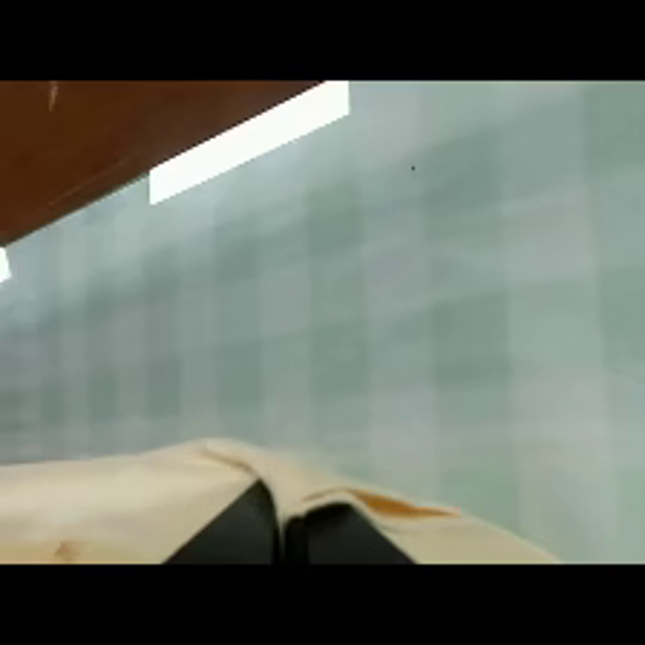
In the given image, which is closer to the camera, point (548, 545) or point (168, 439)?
point (548, 545)

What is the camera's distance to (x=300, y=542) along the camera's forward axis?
16.2 centimetres

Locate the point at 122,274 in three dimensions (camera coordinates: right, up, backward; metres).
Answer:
(-0.123, 0.065, -0.515)

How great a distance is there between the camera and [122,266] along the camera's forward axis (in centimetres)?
51.5

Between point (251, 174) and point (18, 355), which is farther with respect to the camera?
point (18, 355)

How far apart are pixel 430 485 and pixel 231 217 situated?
21.8cm

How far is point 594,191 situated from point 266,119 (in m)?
0.211

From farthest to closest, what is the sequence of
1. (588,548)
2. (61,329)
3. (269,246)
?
(61,329), (269,246), (588,548)

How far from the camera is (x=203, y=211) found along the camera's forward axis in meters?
0.454

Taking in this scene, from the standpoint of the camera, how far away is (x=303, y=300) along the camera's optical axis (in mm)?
386

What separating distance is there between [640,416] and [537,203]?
103mm

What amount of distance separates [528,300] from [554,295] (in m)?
0.011

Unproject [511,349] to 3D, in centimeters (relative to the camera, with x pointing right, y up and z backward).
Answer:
(10.5, 0.4, -30.0)

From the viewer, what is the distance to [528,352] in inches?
11.61

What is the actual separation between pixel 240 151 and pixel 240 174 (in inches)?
0.61

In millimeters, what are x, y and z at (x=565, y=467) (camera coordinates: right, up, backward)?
(121, -47, -281)

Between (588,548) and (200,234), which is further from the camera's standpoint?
(200,234)

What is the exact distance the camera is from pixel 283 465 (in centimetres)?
38.8

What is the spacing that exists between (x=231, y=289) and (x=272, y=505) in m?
0.278

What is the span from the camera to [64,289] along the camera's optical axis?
0.574m

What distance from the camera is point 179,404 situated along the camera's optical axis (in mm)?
457

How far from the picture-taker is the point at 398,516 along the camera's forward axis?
32.9 centimetres

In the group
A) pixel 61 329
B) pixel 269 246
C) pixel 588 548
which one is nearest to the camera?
pixel 588 548
